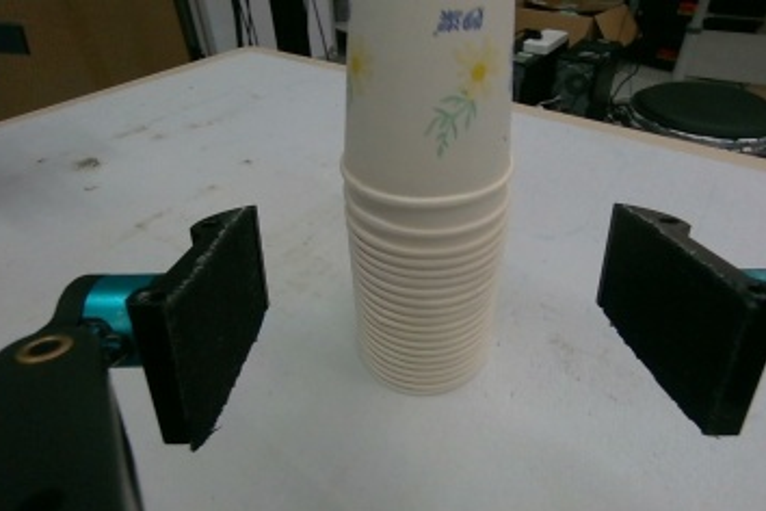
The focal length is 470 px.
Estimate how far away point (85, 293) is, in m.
0.08
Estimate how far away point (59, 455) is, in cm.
4.9
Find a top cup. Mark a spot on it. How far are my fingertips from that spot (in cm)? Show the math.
Where the fingertips would meet: pixel (432, 286), depth: about 11.2 cm
Top cup: pixel (429, 48), depth: about 14.1 cm
Forward = object depth - fingertip depth = 14.1 - 11.2 = 2.9 cm
Right of the fingertips: about 0.1 cm
Down from the fingertips: about -7.0 cm
Straight-line distance = sqrt(forward^2 + right^2 + down^2) = sqrt(2.9^2 + 0.1^2 + (-7.0)^2) = 7.6 cm
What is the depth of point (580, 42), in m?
1.77
